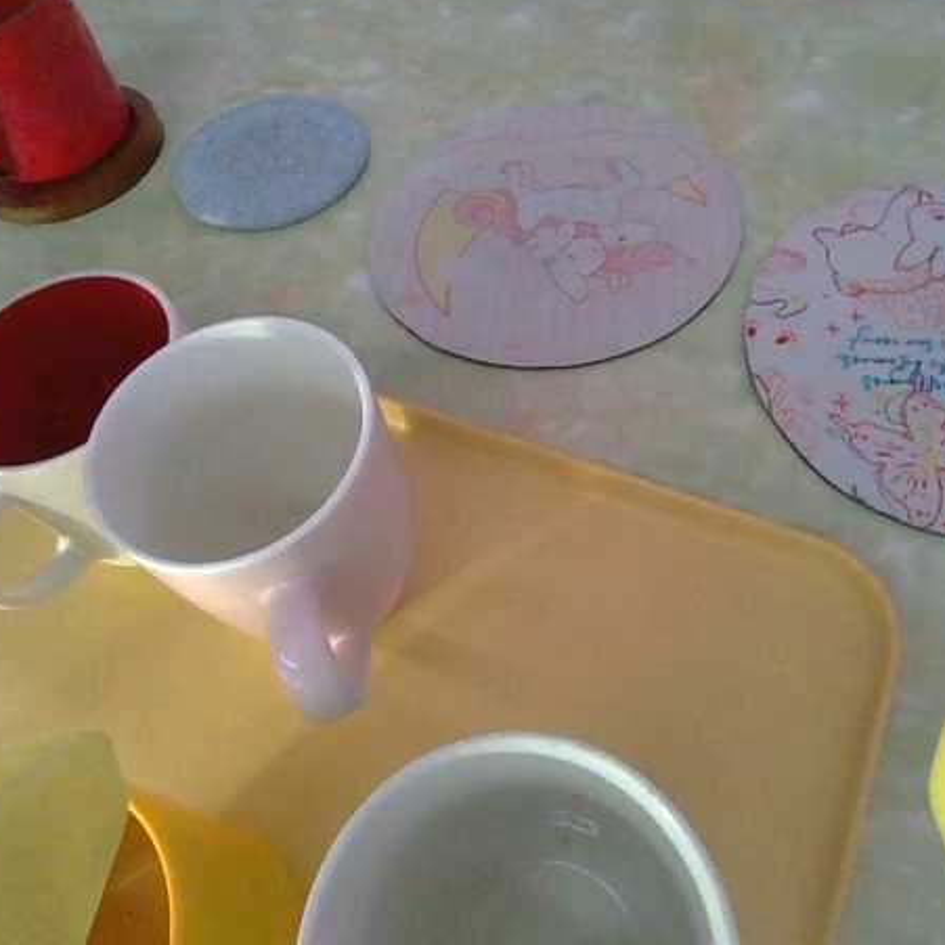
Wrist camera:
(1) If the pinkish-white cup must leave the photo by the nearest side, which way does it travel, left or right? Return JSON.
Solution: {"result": "left"}
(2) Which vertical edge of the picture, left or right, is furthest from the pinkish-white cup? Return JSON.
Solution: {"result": "right"}
